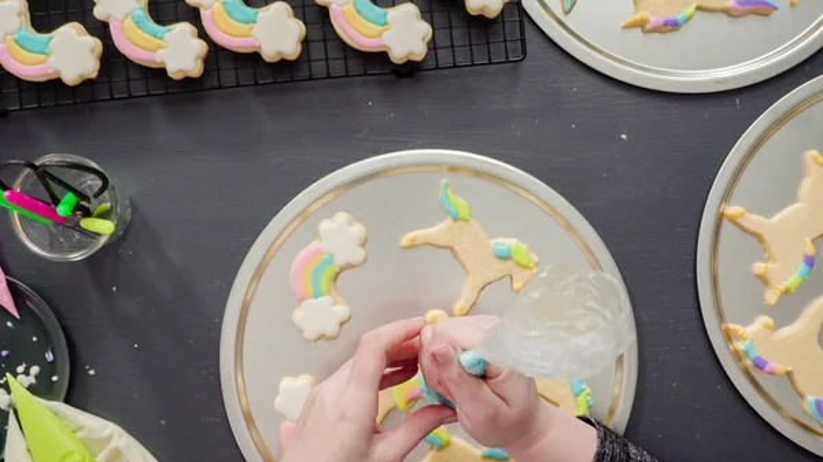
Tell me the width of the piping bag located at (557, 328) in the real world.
7.5 cm
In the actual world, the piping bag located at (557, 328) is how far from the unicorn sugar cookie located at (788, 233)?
34.9 cm
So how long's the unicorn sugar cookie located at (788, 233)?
14.1 cm
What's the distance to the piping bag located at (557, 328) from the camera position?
75.1 cm
